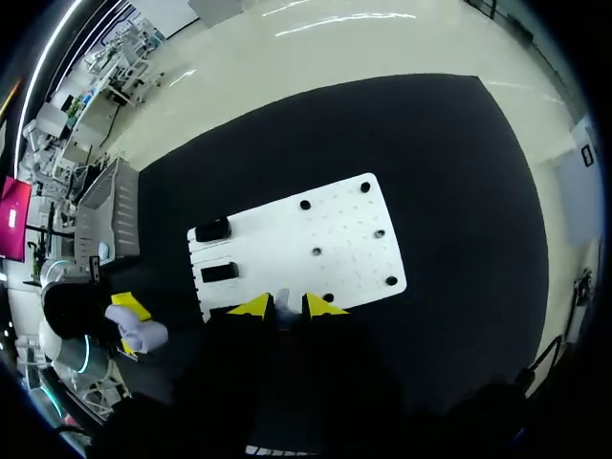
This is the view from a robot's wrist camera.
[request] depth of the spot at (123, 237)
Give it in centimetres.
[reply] 30.5
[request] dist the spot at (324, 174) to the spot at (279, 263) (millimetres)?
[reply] 133
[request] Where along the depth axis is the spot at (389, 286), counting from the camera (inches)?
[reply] 8.7
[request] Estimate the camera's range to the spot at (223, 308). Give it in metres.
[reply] 0.267
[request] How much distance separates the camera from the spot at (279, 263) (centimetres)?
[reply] 25.9
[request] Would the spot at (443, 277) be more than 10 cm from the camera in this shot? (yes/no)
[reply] Yes.
